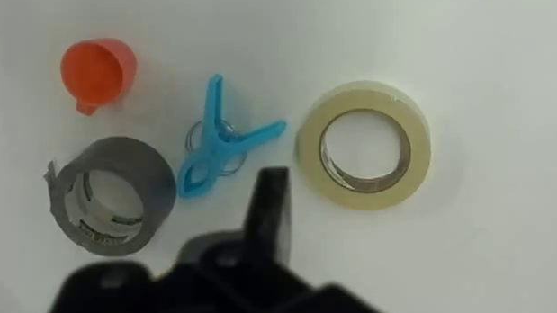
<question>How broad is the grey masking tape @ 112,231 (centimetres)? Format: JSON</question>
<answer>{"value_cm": 11.3}</answer>
